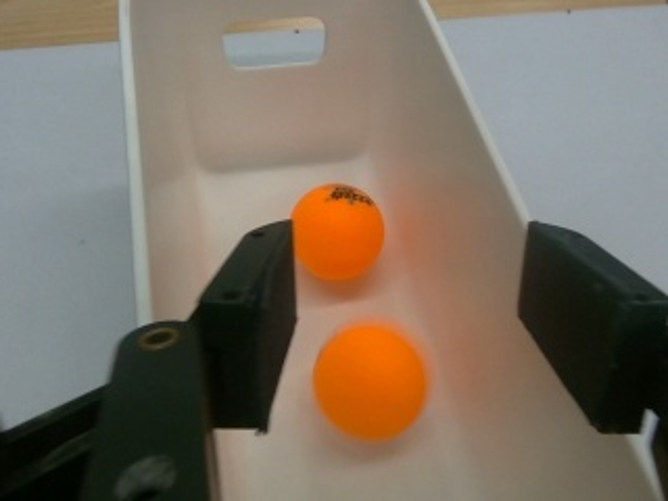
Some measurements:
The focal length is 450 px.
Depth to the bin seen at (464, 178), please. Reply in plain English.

The camera is separated from the bin seen at (464, 178) by 141 mm.

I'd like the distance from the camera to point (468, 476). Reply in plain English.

The distance from the camera to point (468, 476) comes out to 169 mm.

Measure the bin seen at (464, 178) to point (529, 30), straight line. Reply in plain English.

The 3D distance between the bin seen at (464, 178) and point (529, 30) comes to 232 mm.

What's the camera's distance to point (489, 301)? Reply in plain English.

From the viewpoint of this photo, point (489, 301) is 138 mm away.

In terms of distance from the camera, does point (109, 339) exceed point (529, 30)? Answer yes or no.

No.

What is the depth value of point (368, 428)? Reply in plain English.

Along the camera's viewing axis, point (368, 428) is 159 mm out.

